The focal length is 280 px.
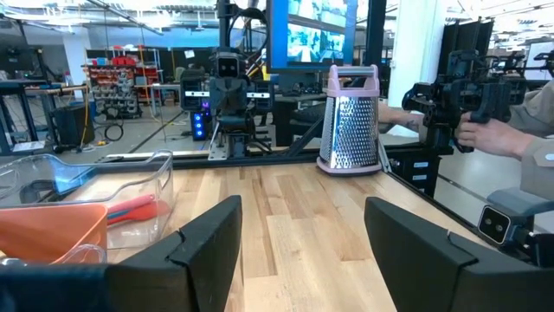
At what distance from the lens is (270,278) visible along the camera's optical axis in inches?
11.23

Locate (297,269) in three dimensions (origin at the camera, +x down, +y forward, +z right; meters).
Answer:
(0.118, 0.297, 0.019)

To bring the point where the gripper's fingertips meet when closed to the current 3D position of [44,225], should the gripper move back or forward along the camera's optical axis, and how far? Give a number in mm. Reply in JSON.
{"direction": "forward", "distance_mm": 152}

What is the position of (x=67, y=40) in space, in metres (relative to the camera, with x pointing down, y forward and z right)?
(-1.432, 3.356, -2.562)

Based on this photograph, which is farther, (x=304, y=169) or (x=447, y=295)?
(x=304, y=169)

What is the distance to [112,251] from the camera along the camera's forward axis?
0.317 meters

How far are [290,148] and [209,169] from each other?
0.579 feet

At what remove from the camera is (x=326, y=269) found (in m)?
0.297

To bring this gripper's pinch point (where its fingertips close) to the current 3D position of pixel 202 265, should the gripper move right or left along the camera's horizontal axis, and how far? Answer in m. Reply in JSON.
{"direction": "left", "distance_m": 0.028}

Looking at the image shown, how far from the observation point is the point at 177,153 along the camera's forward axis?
22.68 inches

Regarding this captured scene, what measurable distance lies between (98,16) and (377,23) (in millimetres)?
3884

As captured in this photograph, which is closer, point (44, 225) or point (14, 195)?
point (44, 225)

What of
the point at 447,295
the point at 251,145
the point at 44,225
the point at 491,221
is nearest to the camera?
the point at 447,295

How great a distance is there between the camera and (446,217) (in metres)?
0.386

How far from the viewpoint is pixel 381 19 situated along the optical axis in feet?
2.045

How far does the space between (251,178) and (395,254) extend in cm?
40.8

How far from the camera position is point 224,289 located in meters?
0.086

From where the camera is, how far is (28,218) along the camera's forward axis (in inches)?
10.10

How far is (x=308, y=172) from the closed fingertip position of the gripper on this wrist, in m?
0.399

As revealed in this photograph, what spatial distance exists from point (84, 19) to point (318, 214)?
4.158m

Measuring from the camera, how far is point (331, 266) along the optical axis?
0.987ft

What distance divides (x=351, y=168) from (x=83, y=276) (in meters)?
0.504

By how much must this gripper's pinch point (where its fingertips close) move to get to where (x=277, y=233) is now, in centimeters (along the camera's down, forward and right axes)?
(7.4, 24.1, -1.3)

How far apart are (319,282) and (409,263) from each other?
226mm

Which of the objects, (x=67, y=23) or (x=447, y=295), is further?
(x=67, y=23)

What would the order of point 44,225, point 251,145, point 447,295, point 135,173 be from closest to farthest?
1. point 447,295
2. point 44,225
3. point 135,173
4. point 251,145

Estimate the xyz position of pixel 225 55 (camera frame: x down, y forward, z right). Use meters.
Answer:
(-0.190, 0.518, -0.100)
